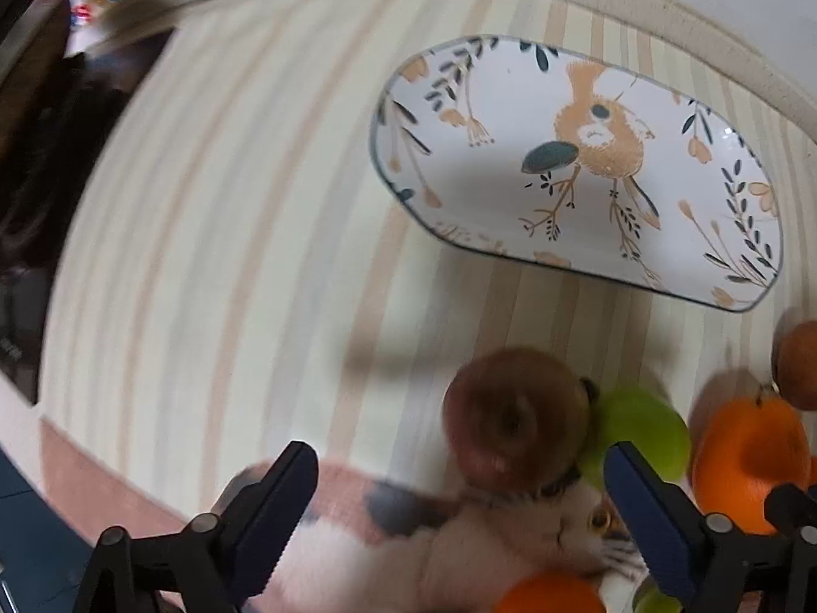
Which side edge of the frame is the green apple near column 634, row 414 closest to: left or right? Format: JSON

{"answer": "right"}

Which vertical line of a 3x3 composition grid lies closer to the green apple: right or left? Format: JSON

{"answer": "right"}

